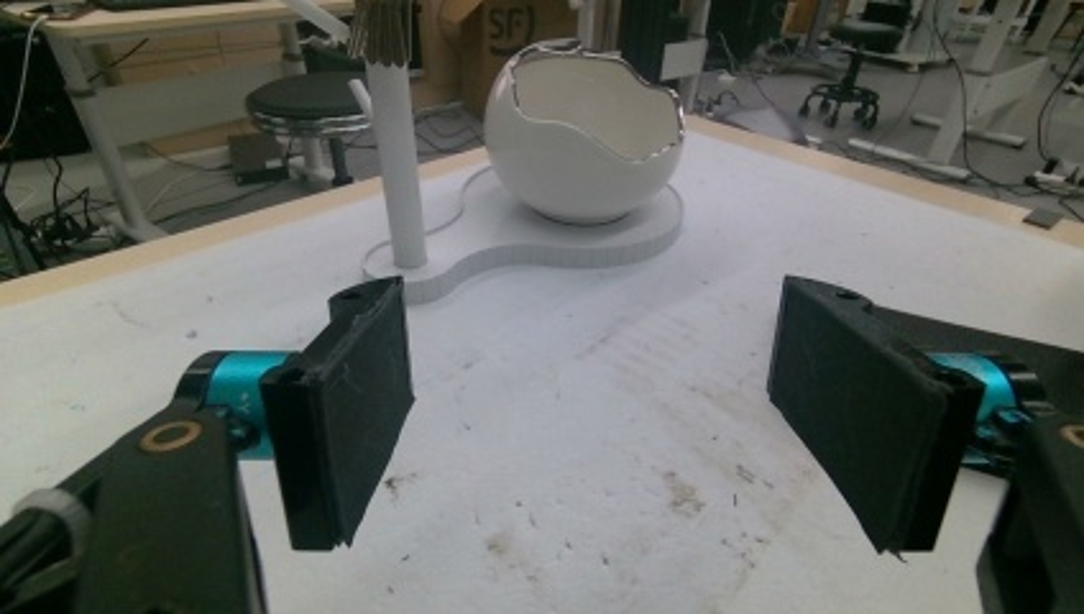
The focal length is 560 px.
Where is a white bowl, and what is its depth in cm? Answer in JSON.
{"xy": [563, 129], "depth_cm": 32.0}
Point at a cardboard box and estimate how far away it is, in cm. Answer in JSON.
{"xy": [492, 26], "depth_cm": 241.3}
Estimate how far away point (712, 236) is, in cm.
40.7
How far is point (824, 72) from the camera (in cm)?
355.6
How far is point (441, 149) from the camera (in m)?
2.343
